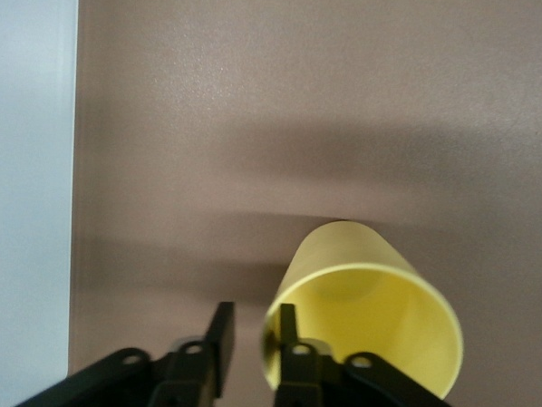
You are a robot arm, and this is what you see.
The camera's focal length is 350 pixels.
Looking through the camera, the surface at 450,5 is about 18 centimeters away.
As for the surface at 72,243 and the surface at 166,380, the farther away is the surface at 72,243.
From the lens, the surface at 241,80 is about 19 centimeters away.
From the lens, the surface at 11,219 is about 21 centimeters away.
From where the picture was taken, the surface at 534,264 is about 21 centimeters away.
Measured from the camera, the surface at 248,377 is 24 centimeters away.
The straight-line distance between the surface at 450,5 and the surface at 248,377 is 25 centimeters.
